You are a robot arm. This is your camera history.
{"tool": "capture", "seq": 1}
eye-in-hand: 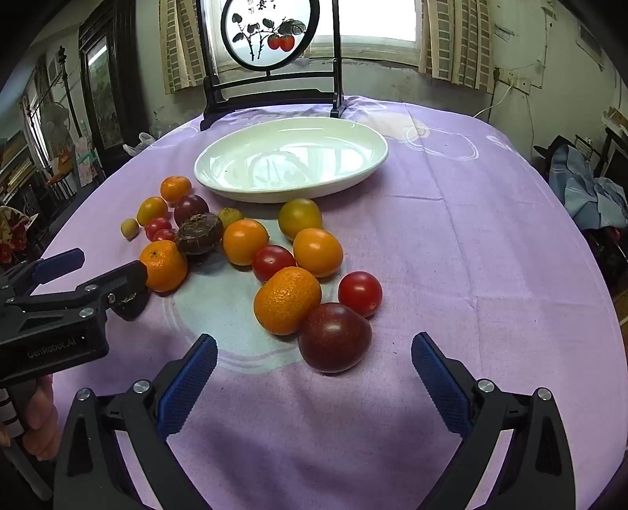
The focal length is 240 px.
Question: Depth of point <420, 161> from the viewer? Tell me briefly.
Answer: Point <420, 161> sits about 30.8 centimeters away.

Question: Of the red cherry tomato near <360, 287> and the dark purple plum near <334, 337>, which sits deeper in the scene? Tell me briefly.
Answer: Farther: the red cherry tomato

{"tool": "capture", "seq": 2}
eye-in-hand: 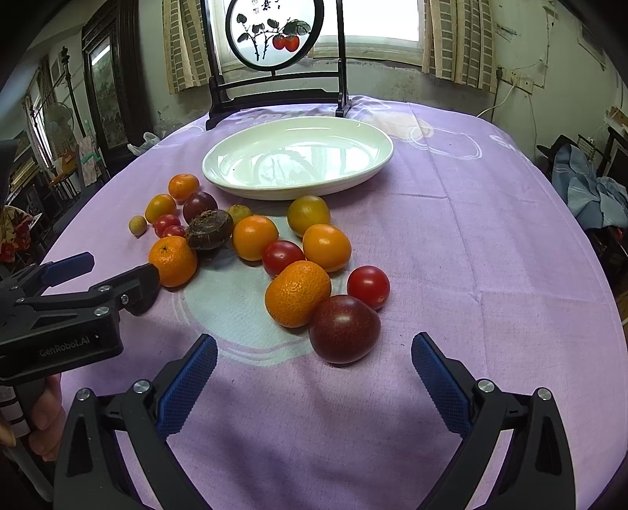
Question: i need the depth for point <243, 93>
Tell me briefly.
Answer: Point <243, 93> sits about 102.1 centimeters away.

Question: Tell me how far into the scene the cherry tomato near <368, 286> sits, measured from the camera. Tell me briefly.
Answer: 15.1 centimeters.

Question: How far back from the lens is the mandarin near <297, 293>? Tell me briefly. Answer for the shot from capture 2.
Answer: It's roughly 13.8 centimeters from the lens.

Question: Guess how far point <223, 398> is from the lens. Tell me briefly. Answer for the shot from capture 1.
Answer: 12.7 centimeters, roughly.

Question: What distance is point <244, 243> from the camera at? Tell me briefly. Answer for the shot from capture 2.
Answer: 18.8 centimeters.

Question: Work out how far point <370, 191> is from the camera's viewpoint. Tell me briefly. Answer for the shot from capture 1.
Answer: 26.0 centimeters or so.

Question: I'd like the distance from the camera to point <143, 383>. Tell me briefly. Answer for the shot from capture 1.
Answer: 6.3 centimeters, roughly.

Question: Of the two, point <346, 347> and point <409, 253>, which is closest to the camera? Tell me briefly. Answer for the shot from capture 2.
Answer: Closer: point <346, 347>

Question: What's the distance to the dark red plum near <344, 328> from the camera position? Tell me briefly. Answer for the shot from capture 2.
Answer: Approximately 12.1 centimeters.

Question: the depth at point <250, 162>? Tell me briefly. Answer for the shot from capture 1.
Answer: Estimated at 31.6 centimeters.

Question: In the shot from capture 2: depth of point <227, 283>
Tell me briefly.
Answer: I'd estimate 18.9 centimeters.

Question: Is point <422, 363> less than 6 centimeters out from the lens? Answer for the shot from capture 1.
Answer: no

